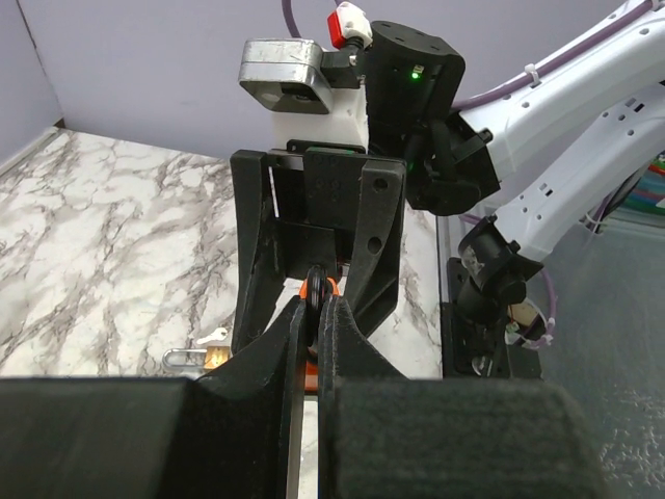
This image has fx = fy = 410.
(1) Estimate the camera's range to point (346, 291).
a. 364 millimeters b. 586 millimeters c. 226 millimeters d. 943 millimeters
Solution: c
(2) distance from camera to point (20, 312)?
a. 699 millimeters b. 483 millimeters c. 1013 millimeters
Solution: b
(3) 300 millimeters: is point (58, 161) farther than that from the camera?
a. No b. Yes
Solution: b
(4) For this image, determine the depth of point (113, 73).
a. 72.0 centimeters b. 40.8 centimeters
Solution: a
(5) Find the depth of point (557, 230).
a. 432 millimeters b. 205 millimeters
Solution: a
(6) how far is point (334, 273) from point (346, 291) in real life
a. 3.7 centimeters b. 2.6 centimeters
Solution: a
